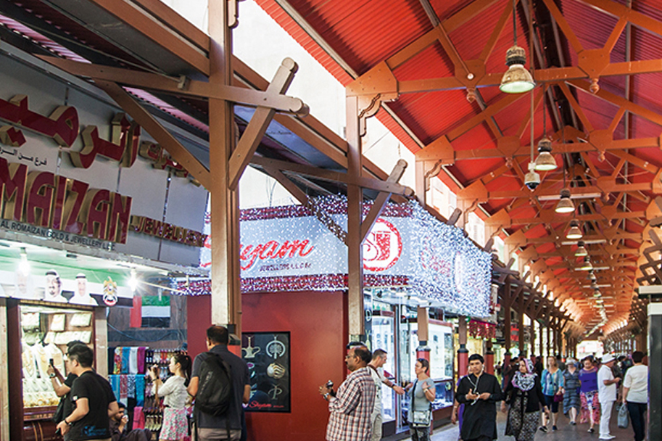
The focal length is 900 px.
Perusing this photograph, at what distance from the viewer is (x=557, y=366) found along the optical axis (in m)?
22.6

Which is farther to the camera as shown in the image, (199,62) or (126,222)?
(126,222)

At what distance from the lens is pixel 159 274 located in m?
13.8

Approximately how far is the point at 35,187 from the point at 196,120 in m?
2.78

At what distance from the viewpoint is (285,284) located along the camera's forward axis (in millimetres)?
15224

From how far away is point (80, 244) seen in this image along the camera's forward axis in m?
10.7

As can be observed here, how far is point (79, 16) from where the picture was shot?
784 cm

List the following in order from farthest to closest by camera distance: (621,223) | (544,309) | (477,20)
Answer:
(544,309) → (621,223) → (477,20)

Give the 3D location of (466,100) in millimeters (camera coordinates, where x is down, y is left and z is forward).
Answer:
(-2742, -3095, 20771)

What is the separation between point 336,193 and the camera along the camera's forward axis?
55.7 feet

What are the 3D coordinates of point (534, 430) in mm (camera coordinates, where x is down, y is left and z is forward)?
(3366, -3251, 14527)

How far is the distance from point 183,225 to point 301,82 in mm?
3806

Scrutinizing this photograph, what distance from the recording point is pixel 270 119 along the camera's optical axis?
956 centimetres

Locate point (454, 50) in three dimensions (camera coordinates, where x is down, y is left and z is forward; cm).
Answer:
(-303, -219, 1620)

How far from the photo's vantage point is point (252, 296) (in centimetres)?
1569

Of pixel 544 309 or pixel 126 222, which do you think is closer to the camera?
pixel 126 222

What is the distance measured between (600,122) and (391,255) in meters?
10.9

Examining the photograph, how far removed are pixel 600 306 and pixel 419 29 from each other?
46.9 metres

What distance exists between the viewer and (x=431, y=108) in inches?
774

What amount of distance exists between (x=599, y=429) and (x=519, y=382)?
22.2ft

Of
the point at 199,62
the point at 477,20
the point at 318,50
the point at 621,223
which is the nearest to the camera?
the point at 199,62

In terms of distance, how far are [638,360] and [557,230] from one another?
14.7 meters
